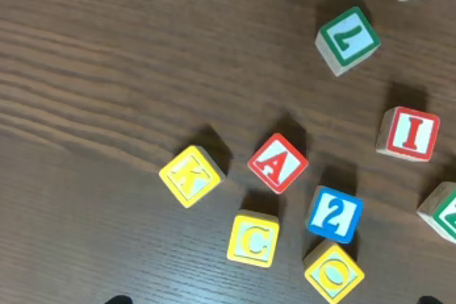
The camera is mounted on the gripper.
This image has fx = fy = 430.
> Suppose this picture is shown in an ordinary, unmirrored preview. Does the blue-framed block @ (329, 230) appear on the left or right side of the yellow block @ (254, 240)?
Right.
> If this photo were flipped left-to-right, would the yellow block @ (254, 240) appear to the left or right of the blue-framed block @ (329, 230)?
Right.
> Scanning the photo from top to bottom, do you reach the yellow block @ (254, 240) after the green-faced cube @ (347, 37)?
Yes.
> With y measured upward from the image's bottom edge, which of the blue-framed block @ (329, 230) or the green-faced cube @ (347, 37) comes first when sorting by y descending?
The green-faced cube.
